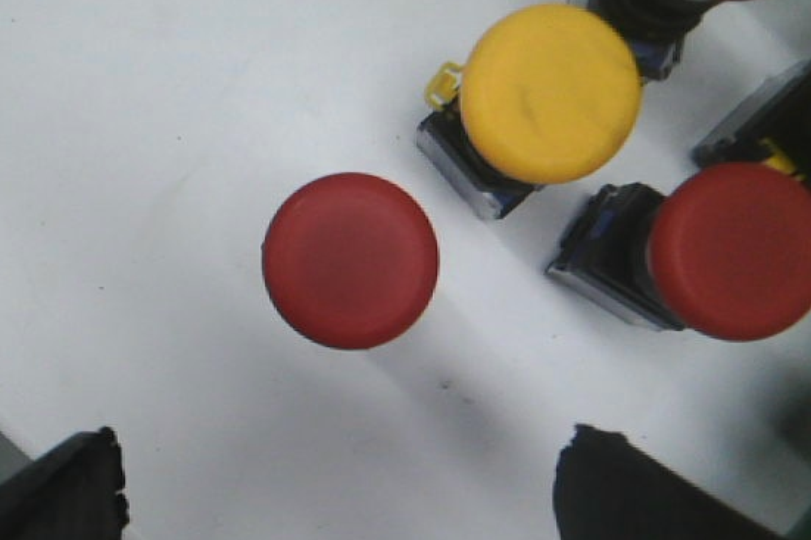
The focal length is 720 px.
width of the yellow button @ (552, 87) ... 38 millimeters
